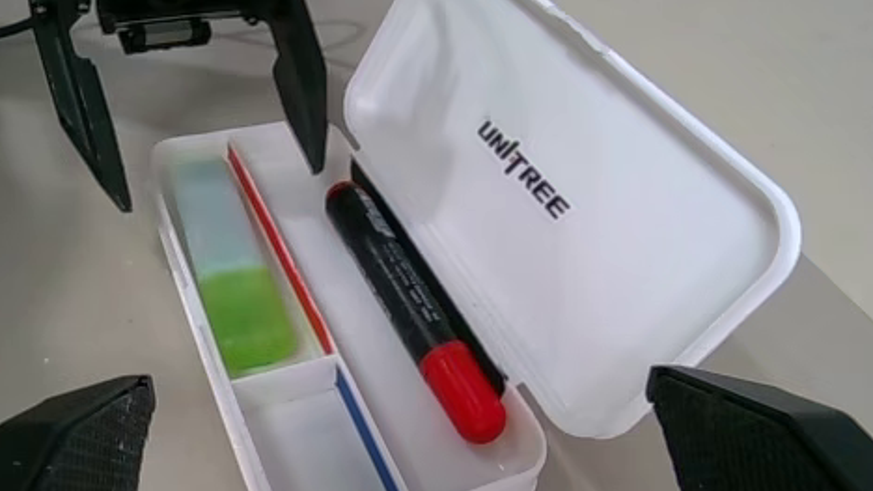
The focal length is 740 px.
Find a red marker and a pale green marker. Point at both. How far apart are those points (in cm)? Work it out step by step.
Red marker: pixel (457, 381), depth ≈ 23.2 cm
Pale green marker: pixel (237, 288), depth ≈ 25.6 cm
Difference across the image ≈ 7.9 cm
Depth difference = 25.6 − 23.2 = 2.4 cm
Distance = √(difference across the image² + depth difference²) = √(7.9² + 2.4²) = 8.3 cm
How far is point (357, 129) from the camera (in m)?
0.308
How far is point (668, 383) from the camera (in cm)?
10.0
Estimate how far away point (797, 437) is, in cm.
7.3
